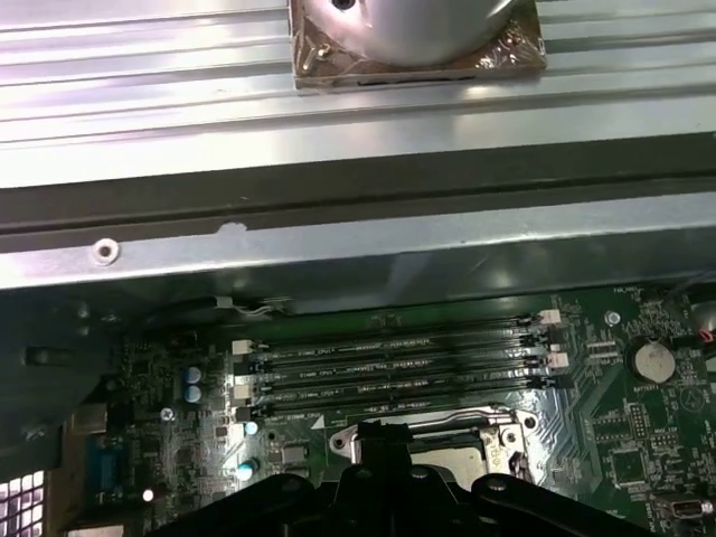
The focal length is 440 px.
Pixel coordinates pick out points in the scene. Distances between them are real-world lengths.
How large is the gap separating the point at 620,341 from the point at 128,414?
252 millimetres

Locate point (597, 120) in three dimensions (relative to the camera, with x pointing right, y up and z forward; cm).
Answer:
(15.3, 9.8, 27.9)

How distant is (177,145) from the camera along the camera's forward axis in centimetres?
27.2

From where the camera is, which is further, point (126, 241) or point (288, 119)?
point (288, 119)

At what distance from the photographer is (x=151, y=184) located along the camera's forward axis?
82 mm

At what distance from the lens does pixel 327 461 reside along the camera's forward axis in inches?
8.50

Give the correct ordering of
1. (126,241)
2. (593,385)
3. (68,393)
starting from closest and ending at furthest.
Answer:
(126,241), (68,393), (593,385)

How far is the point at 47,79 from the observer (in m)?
0.279

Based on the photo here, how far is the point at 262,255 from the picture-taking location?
8.1 centimetres

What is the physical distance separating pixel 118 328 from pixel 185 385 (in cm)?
5.2

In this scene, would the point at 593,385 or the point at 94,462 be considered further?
the point at 593,385

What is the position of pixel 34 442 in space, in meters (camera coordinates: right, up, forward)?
(-0.128, -0.067, 0.173)

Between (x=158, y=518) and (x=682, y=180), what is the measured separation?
9.39 inches

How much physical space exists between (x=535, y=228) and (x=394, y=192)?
0.027 m

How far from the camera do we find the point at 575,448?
0.218m

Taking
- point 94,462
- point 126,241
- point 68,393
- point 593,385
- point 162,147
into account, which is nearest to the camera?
point 126,241

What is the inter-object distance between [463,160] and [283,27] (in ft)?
0.860

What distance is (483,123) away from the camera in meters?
0.280

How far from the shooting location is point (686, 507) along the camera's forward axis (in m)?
0.203

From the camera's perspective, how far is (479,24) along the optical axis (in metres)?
0.259

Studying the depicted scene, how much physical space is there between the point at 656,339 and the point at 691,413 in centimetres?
4.2

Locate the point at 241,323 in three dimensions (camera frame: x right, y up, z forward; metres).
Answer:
(-0.059, -0.025, 0.222)

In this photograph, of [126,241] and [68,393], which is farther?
[68,393]
